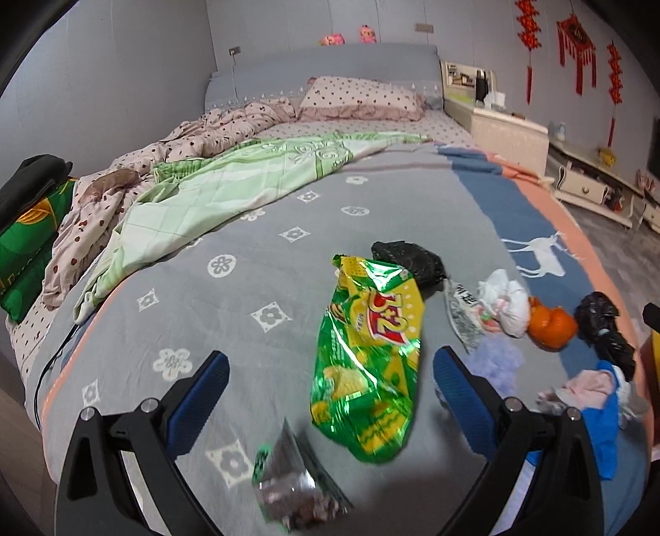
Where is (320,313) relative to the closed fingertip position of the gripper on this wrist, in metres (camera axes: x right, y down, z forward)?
(-0.010, 0.000, 0.138)

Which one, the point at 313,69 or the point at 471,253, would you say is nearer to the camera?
the point at 471,253

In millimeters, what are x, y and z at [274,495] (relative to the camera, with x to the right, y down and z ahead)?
(-34, 132, 112)

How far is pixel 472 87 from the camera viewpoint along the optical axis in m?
1.253

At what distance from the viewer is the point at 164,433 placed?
0.179 feet

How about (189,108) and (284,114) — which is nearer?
(284,114)

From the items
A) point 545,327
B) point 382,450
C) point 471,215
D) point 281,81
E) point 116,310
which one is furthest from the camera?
point 281,81

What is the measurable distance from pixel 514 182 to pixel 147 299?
73.3 cm

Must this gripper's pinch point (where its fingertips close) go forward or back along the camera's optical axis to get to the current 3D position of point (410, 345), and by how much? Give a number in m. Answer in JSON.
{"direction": "forward", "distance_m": 0.027}

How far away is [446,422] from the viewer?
16.2 centimetres

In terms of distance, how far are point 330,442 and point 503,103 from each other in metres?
1.914

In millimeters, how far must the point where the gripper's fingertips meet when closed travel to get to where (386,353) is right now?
51

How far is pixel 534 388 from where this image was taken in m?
0.161

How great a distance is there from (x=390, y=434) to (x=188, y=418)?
0.431 ft

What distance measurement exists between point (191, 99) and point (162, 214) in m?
2.054

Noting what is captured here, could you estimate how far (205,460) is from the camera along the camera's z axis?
0.152 meters

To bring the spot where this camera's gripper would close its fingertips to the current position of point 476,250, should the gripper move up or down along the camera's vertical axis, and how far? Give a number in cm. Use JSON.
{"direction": "up", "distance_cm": 7.7}

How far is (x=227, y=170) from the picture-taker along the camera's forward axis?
1.972 feet

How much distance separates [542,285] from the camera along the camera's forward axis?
0.781 feet

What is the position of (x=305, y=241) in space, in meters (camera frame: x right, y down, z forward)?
(-0.036, -0.058, 0.365)

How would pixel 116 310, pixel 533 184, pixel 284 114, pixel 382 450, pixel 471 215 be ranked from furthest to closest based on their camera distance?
pixel 284 114, pixel 533 184, pixel 471 215, pixel 116 310, pixel 382 450

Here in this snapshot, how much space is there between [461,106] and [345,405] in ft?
5.011

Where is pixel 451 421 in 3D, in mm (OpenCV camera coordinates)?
(96, 111, 162)

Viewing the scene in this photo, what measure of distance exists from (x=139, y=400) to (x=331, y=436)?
19.9cm

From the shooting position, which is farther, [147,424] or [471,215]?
[471,215]

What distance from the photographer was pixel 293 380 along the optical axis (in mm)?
211

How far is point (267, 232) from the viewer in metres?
0.394
